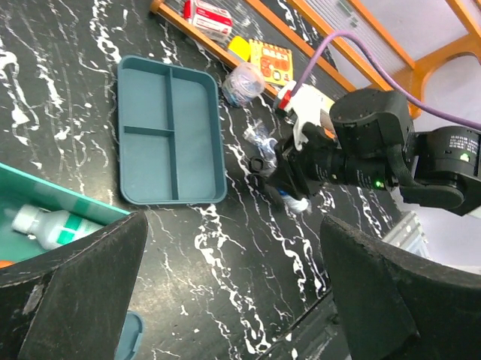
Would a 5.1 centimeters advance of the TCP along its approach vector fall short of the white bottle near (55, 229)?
yep
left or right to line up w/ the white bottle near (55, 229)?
Left, as far as I can tell.
